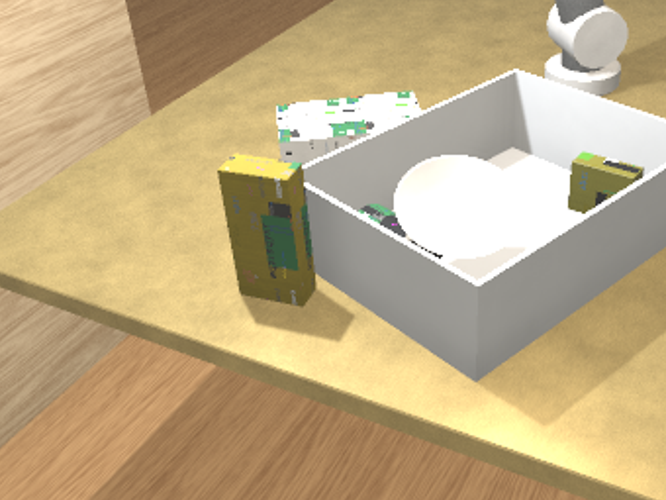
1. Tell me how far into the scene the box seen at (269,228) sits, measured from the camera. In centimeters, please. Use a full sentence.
The picture puts the box seen at (269,228) at a depth of 90 centimetres.
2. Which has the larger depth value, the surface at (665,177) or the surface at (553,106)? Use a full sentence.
Between the surface at (553,106) and the surface at (665,177), the one that lies farther from the camera is the surface at (553,106).
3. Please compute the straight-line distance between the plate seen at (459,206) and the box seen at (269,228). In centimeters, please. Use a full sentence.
The 3D distance between the plate seen at (459,206) and the box seen at (269,228) comes to 22 centimetres.
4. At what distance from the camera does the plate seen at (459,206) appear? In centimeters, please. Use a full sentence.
The plate seen at (459,206) sits 94 centimetres from the camera.
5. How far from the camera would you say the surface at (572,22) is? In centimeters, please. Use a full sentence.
From the lens, the surface at (572,22) is about 128 centimetres away.
